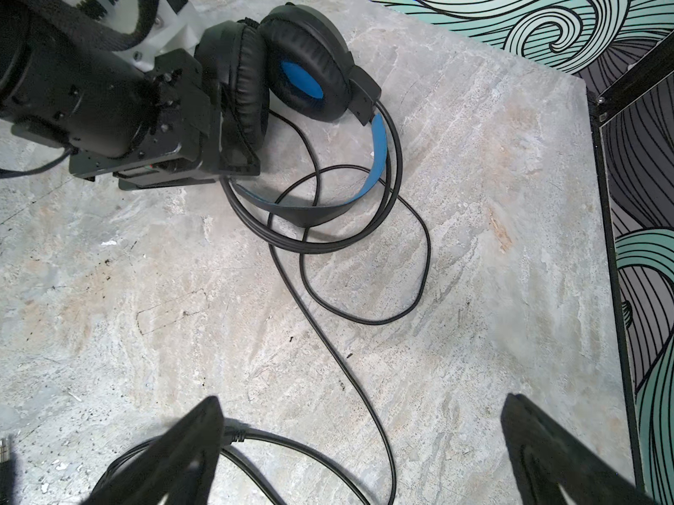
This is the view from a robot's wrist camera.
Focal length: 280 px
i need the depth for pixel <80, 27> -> 15.6 cm
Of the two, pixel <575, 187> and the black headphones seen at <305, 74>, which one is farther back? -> Pixel <575, 187>
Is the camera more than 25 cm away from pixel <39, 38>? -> No
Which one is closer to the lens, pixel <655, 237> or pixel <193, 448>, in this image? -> Pixel <193, 448>
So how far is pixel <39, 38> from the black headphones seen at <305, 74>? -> 18.7 cm
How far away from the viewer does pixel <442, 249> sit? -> 30.8 cm
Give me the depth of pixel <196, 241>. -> 28.4 cm
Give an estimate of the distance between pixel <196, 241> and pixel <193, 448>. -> 23.0 cm
